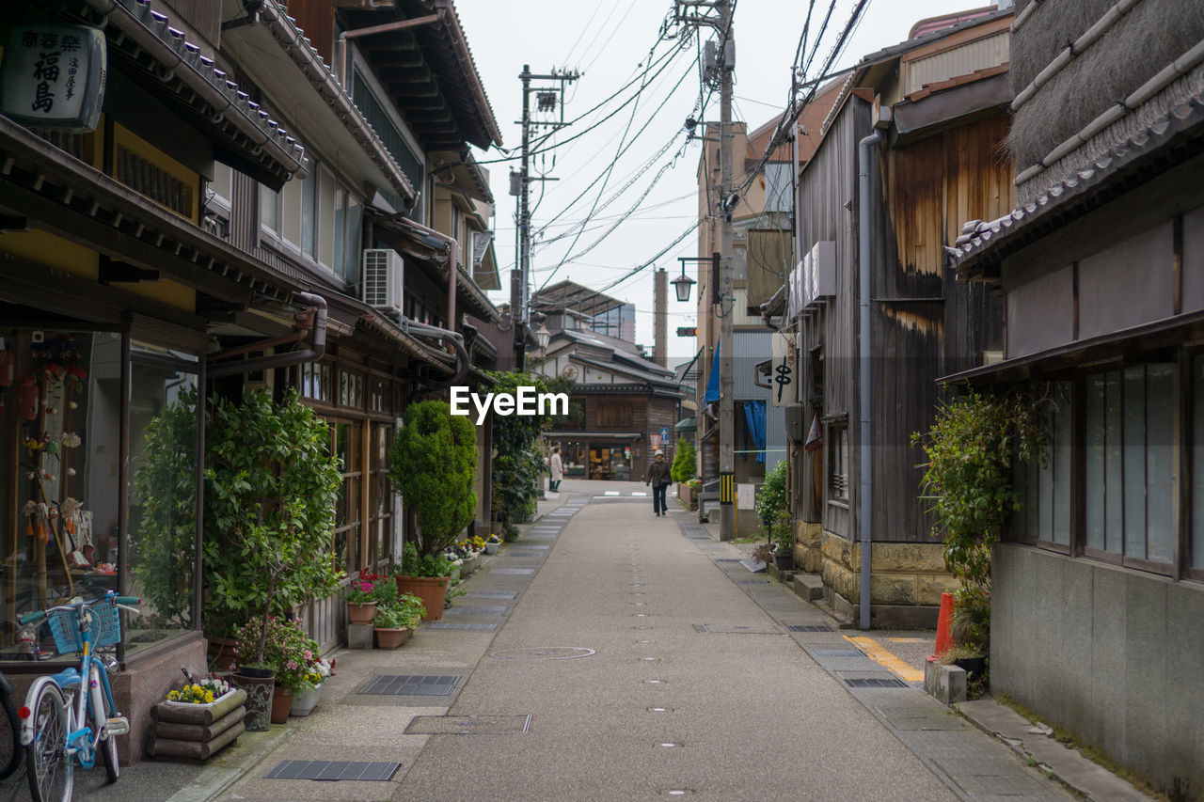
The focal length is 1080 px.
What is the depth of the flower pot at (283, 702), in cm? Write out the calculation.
Endpoints: (284, 687), (279, 723)
True size ≈ 28.9 cm
Size in pixels = √((284 - 279)² + (723 - 687)²) = 36 px
Depth = focal length × true size / size in pixels = 1080 × 28.9 / 36 = 867.0 cm
